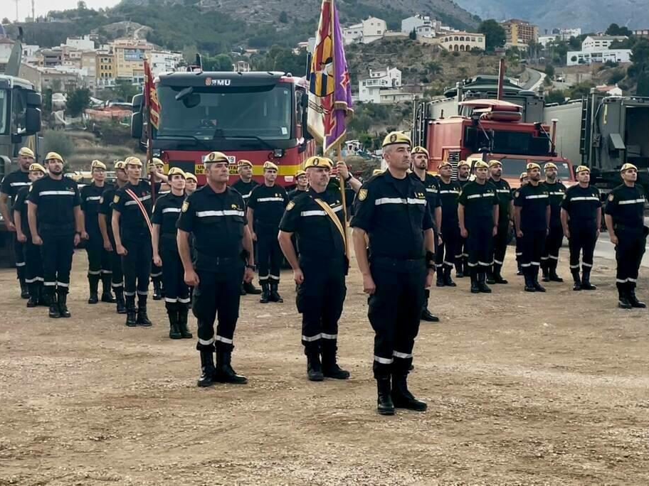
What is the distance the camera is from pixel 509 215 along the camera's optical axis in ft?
53.1

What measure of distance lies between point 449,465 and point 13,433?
286 cm

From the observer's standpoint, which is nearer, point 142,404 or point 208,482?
point 208,482

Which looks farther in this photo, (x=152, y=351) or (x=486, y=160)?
(x=486, y=160)

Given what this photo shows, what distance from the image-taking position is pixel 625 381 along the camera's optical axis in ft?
27.1

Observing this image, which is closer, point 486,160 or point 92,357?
point 92,357

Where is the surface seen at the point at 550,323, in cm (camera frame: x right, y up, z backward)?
(268, -96, -1171)

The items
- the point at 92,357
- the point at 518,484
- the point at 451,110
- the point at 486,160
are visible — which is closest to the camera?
the point at 518,484

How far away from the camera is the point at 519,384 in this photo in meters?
8.09

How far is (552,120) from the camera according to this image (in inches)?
1095

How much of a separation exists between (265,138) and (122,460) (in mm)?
10604

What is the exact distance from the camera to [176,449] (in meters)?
6.13

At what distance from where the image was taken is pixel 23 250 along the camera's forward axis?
14.4m

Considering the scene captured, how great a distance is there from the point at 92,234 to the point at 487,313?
5351 millimetres

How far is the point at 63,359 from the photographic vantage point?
30.8ft

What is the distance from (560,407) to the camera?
722 centimetres

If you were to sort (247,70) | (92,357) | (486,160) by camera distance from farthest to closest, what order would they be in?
(486,160) → (247,70) → (92,357)

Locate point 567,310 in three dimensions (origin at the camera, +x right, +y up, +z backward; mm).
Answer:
(3159, -884, -12833)

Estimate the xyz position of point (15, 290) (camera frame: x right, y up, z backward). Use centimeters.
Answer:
(-466, -72, -1515)

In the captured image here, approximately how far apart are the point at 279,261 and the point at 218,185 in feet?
19.2

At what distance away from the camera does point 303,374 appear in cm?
853

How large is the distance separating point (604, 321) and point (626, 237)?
1.44 meters

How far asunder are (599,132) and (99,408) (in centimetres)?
2118
